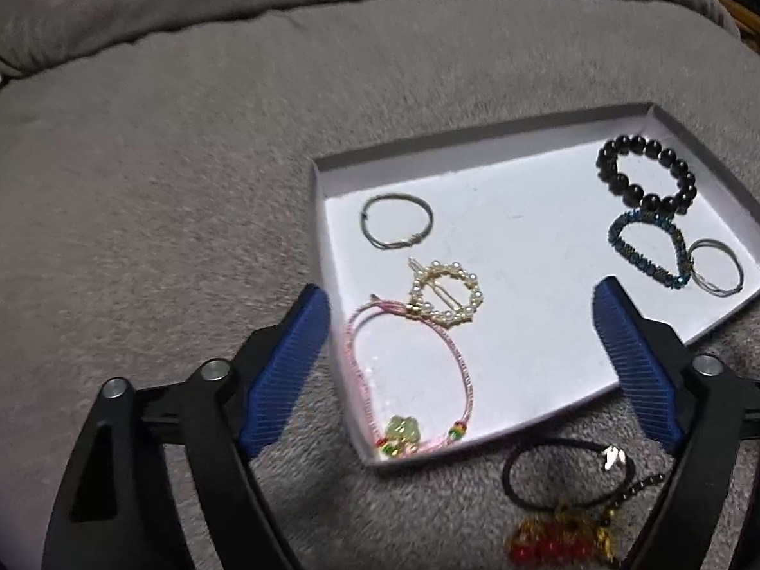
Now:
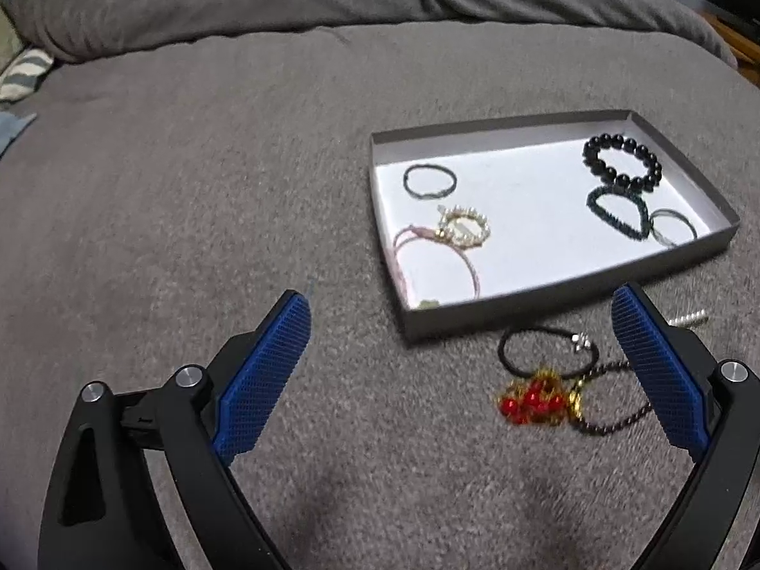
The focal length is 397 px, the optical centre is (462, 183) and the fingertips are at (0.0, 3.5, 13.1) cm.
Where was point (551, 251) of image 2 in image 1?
[567, 319]
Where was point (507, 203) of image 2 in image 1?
[503, 246]
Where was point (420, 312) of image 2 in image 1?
[389, 451]
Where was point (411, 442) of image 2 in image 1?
out of view
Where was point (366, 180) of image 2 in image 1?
[312, 221]
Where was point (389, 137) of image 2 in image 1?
[340, 160]
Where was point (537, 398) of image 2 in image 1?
[557, 541]
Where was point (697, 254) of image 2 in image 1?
[746, 301]
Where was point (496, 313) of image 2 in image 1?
[497, 440]
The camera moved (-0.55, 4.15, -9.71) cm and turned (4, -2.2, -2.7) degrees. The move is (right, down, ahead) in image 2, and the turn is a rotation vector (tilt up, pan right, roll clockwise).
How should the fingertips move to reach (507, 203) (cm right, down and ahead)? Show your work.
In image 1: (503, 246)
Lens distortion: small
With the camera's turn undone = (503, 246) rotated by (-4, 2.2, 2.7) degrees = (515, 277)
Disparity in y = 277 - 203 = 74 px
Pixels from centre = 277 - 183 = 94 px
Depth = (focal length * move down - pixels from centre * move ahead) / disparity = (397 * 4.15 - 94 * (-9.71)) / 74 = (1647.55 - (-912.74)) / 74 = 2560.29 / 74 = 34.6 cm
Right of the camera = (x - centre x) * depth / focal length = (507 - 462) * 34.6 / 397 = 3.9 cm
Down from the camera = (y - centre y) * depth / focal length = (203 - 183) * 34.6 / 397 = 1.7 cm
From the fingertips = (right, down, depth) - fingertips = (3.9, 1.7, 34.6) - (0.0, 3.5, 13.1) = (3.9, -1.8, 21.5) cm
If I closed now, would that point be between the fingertips? no
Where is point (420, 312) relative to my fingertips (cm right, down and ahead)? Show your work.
In image 1: (389, 451)
Lens distortion: too large to triangulate
Estimated depth ≈ 21.2 cm
Right of the camera ≈ -2.4 cm
Down from the camera ≈ 7.2 cm
From the fingertips = (right, down, depth) - fingertips = (-2.4, 7.2, 21.2) - (0.0, 3.5, 13.1) = (-2.4, 3.7, 8.1) cm
If I closed now, would that point be between the fingertips? no
